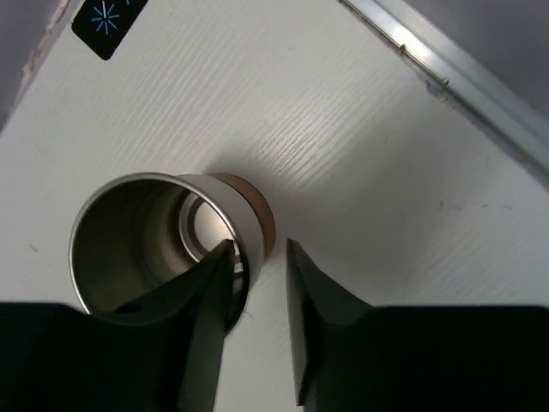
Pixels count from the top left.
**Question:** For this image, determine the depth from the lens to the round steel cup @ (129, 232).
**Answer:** Around 16.1 cm.

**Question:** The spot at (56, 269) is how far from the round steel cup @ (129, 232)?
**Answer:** Best guess: 12.6 cm.

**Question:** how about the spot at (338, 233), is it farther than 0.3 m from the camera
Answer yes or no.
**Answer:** no

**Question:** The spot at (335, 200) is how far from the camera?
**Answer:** The spot at (335, 200) sits about 19.7 cm away.

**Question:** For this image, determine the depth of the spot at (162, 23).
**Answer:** Around 20.0 cm.

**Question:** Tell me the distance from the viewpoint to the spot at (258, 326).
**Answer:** The depth is 22.0 cm.

